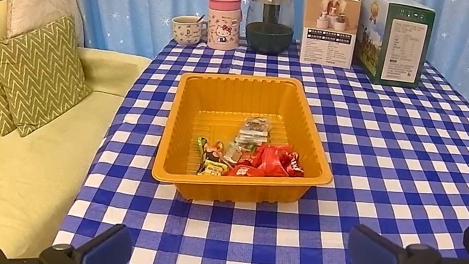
> Between the orange tray at pixel column 210, row 104 and the green box at pixel column 394, row 26, how far is it?
1. 0.280 m
2. 0.440 m
3. 0.691 m
2. 0.440 m
> Between the pink tumbler at pixel column 223, row 6 and the small mug at pixel column 188, row 30, how far is it?
1. 0.079 m
2. 0.037 m
3. 0.115 m
4. 0.054 m
3. 0.115 m
> Edge to edge, how wide is the orange tray?
1. 0.626 m
2. 0.438 m
3. 0.214 m
4. 0.306 m
3. 0.214 m
> Compare the depth of the green box and the small mug; which is closer to the camera?
1. the small mug
2. the green box
2. the green box
> what is distance of the pink tumbler to the camera
1. 0.793 m
2. 0.424 m
3. 0.227 m
4. 0.121 m
1. 0.793 m
